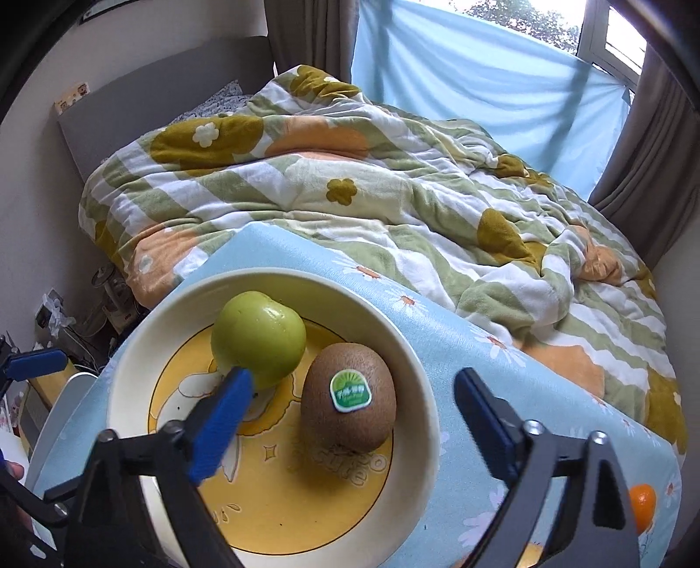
How wide must the gripper open to fit around the brown kiwi?
=> 0.048 metres
Please tell me whether the green apple or the light blue daisy-print tablecloth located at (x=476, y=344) is farther from the camera.
=> the light blue daisy-print tablecloth
Estimate the distance between the camera and the brown kiwi.
=> 0.118 metres
The striped floral quilt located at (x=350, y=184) or the cream plate: which one is farther away from the camera?
=> the striped floral quilt
